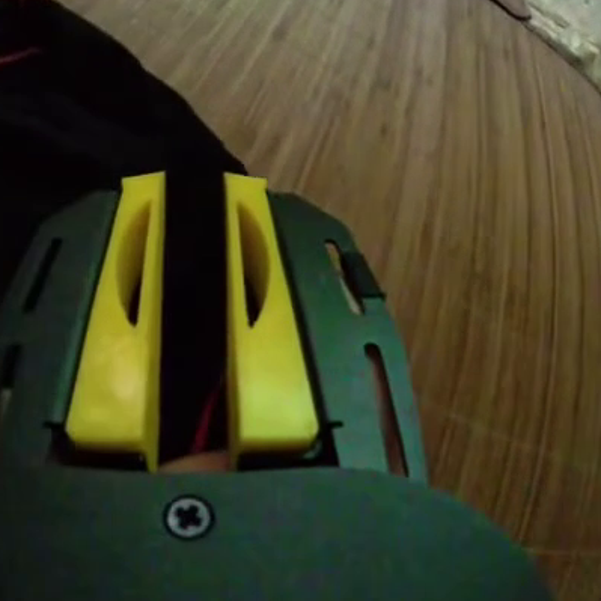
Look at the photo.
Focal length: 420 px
Q: What's the 3D distance the point at (x=50, y=2) to the point at (x=508, y=92), in cm? A rough figure will do. Digits only.
A: 38
Q: What's the 3D distance the point at (x=488, y=133) to the point at (x=457, y=478), in cm? A rough figure will do. Digits only.
A: 25
Q: What's the 3D distance the point at (x=517, y=262) to the point at (x=509, y=106), in cm? A rough figure will do. Digits only.
A: 16
